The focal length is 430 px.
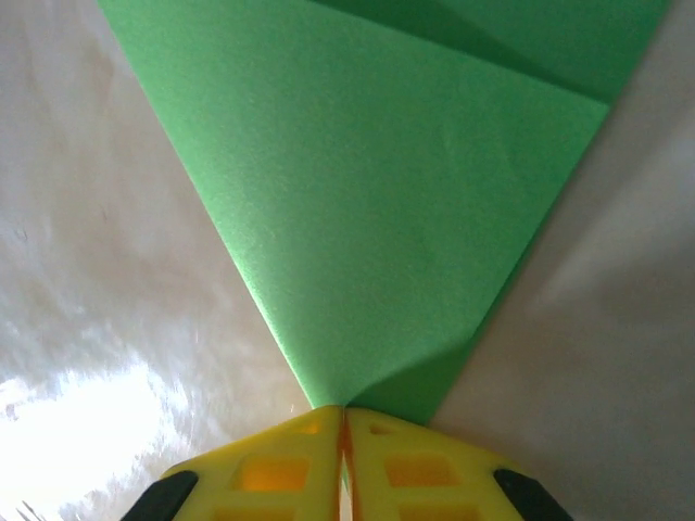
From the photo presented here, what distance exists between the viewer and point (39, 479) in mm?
204

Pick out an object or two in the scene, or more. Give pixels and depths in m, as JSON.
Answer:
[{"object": "folded paper", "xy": [368, 195], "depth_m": 0.072}]

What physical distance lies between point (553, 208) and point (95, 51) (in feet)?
0.329

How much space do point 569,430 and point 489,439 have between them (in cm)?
1.4

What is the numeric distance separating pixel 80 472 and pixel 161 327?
0.111m

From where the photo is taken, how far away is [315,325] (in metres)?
0.087

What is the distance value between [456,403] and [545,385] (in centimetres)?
1.6

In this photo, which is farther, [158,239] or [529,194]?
[158,239]

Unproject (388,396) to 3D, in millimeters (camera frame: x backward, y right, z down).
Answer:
(-84, 8, 26)

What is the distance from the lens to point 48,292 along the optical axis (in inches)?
5.55

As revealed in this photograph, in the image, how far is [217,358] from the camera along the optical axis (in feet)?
0.353

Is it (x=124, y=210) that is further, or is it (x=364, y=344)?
(x=124, y=210)

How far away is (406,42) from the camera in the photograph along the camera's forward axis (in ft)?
0.201

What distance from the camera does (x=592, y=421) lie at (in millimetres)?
67

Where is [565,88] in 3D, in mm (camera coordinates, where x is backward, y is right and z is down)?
(-54, 28, -23)

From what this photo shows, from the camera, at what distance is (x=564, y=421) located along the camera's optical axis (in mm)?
69

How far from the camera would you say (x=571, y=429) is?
69 millimetres
